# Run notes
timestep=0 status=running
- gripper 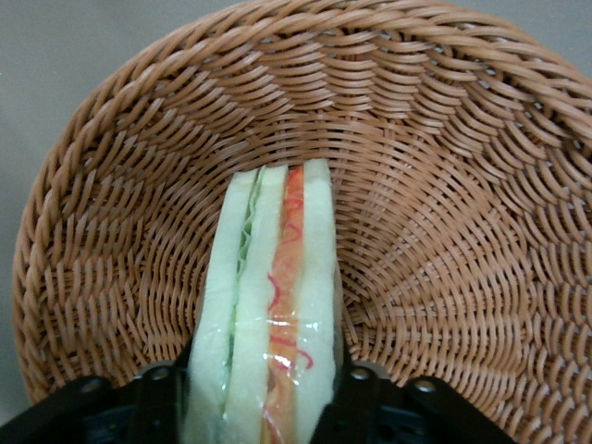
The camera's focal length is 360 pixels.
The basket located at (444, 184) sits 17.6 cm from the camera.
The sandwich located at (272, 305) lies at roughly 12.5 cm from the camera.
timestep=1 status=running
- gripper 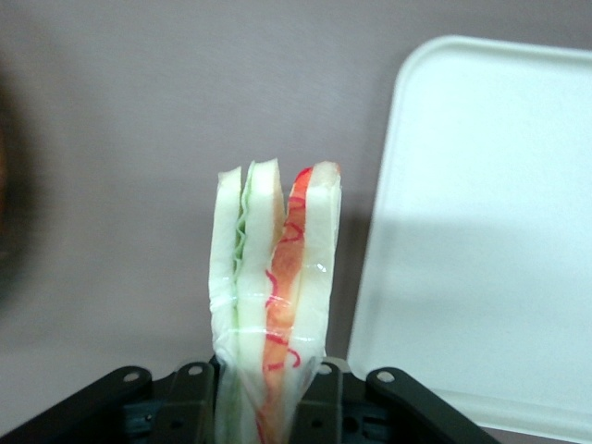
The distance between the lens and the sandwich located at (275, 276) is 13.9 cm.
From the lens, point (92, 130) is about 25.9 cm away.
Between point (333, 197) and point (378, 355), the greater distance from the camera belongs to point (378, 355).
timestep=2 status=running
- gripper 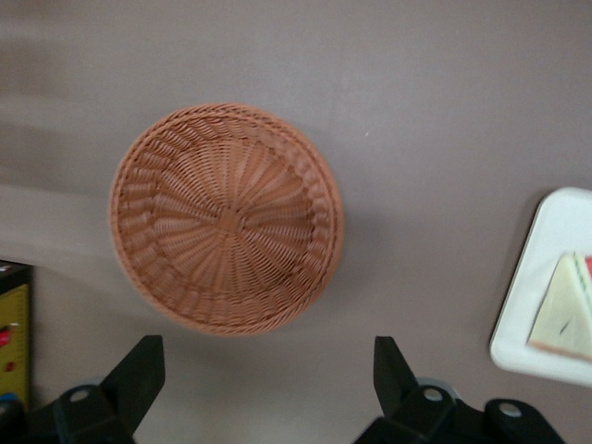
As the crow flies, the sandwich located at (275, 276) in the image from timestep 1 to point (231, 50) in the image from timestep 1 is 17.7 cm.
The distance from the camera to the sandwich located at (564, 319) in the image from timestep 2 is 50.5 cm.
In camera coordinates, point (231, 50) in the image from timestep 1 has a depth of 24.2 cm.
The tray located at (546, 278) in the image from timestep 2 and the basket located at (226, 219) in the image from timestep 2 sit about 44.7 cm from each other.
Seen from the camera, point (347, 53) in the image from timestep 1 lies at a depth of 23.7 cm.
